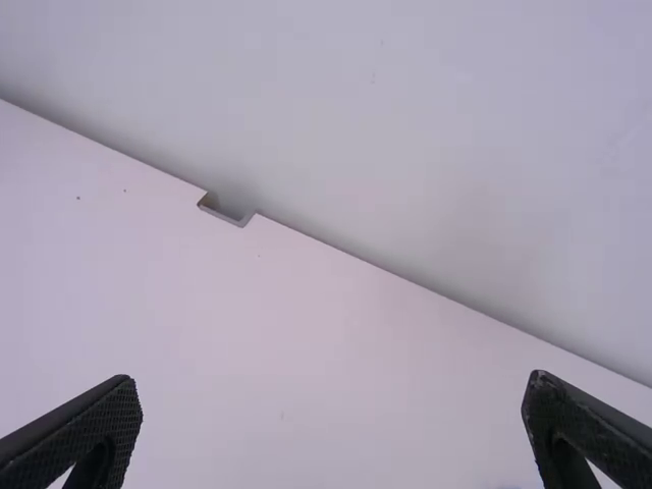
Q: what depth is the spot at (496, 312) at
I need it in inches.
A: 19.1
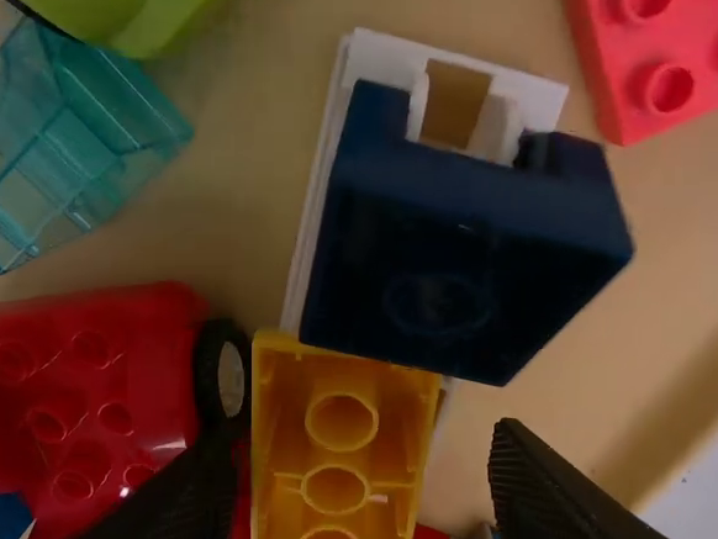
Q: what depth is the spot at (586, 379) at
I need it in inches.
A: 4.6
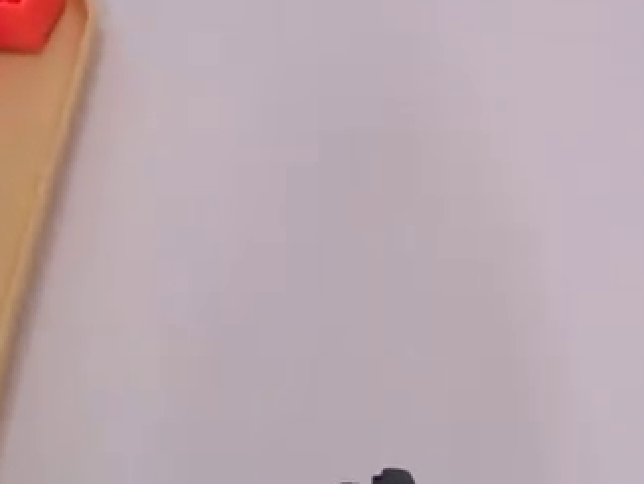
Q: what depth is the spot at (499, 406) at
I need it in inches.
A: 8.7
